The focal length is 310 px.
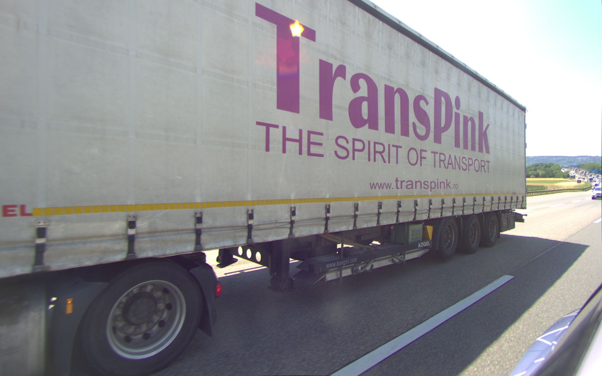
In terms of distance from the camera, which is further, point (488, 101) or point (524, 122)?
point (524, 122)

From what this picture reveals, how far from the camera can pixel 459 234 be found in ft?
21.6

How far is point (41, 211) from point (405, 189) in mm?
4521

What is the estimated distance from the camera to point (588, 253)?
6.94 m

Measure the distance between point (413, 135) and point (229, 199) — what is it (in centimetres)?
358

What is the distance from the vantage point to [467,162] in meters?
6.72

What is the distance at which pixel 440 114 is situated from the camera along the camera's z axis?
5911 mm

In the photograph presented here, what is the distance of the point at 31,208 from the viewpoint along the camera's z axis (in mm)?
1991

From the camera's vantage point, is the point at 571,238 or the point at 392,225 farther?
the point at 571,238

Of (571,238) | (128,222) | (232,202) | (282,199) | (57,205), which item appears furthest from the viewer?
(571,238)

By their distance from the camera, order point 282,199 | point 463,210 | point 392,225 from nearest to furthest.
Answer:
point 282,199 → point 392,225 → point 463,210

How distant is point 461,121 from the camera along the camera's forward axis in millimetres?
6502

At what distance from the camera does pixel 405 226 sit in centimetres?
575

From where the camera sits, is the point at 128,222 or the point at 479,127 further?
the point at 479,127

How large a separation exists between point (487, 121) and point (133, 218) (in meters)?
7.94

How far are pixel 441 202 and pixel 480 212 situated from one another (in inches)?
104

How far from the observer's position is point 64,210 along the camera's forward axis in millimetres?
2103

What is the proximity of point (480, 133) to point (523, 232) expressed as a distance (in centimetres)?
509

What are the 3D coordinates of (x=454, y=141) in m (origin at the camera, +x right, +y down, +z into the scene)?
(3.18, -0.83, 6.29)

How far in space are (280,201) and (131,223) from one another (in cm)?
138

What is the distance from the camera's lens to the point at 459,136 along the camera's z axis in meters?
6.46

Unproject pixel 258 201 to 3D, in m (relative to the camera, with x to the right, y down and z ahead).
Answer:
(-0.38, 0.17, 3.06)

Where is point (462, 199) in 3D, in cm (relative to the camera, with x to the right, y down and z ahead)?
(346, 30, 651)
